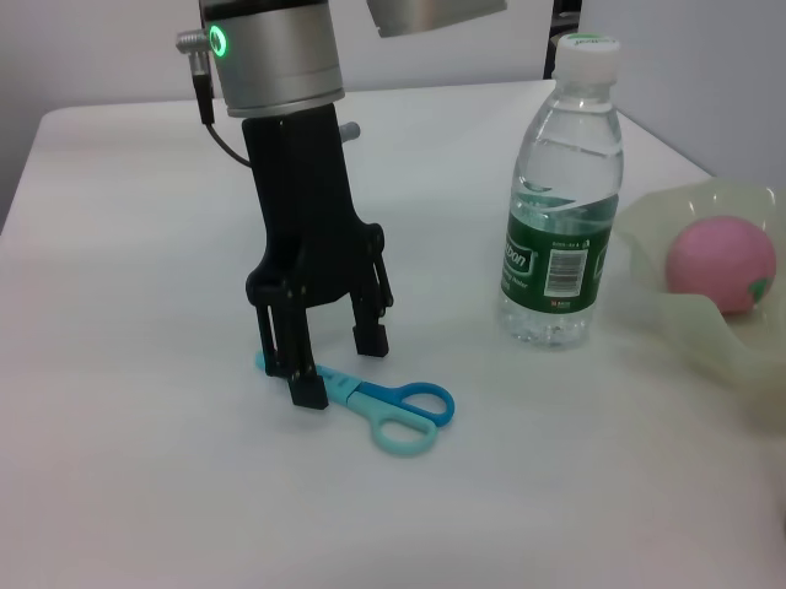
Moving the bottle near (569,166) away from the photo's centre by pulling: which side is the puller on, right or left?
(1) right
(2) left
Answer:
(1) right
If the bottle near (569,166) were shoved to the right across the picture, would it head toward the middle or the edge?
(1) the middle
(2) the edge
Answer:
(2) the edge
